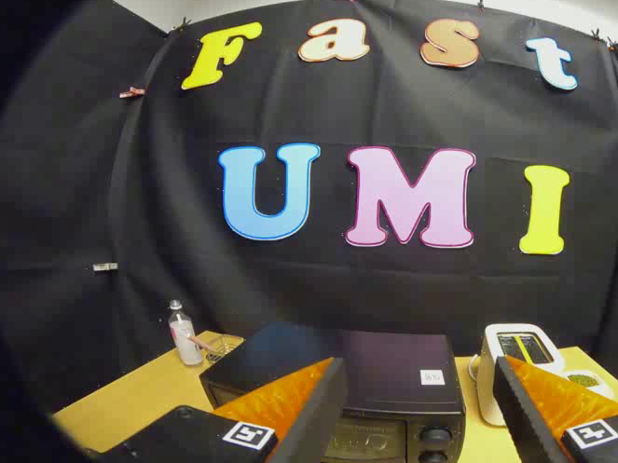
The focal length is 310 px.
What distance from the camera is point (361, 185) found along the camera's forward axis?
2.657 ft

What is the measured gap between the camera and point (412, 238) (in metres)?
0.773

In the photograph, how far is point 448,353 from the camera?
359 mm

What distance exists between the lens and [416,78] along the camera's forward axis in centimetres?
77.4

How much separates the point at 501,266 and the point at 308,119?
2.441 feet

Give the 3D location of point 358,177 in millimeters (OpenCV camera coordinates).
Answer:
(129, -168, 812)

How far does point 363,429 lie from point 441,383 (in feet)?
0.366

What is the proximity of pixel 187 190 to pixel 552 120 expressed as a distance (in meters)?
1.194

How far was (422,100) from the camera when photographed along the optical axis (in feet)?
2.520

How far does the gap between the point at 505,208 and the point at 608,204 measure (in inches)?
15.60

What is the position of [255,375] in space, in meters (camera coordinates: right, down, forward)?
(-0.081, 0.197, 0.338)

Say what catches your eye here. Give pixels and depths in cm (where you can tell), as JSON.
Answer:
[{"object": "clear bottle", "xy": [184, 335]}, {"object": "white appliance", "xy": [519, 355]}, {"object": "toaster oven", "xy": [373, 401], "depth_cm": 26.8}]

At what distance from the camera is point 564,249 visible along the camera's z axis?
0.655m

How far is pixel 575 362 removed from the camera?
0.439 m

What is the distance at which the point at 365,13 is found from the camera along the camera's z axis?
2.695ft

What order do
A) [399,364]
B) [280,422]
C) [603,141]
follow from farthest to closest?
[603,141], [399,364], [280,422]

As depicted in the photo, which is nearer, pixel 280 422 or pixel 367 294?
pixel 280 422
